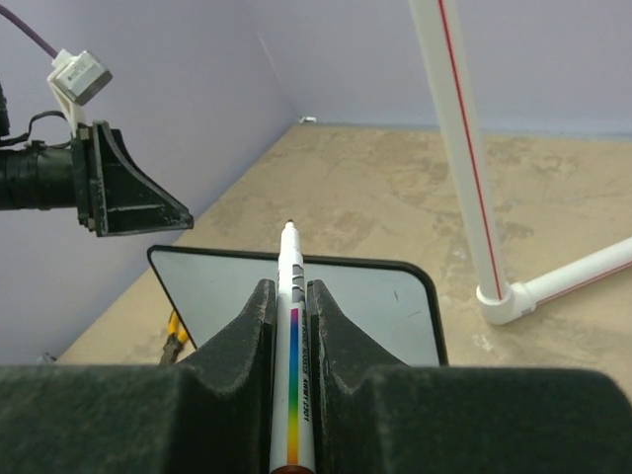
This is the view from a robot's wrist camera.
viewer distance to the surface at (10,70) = 24.7 in.
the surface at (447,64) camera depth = 10.5 in.
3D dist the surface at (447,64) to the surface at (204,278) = 10.7 in.
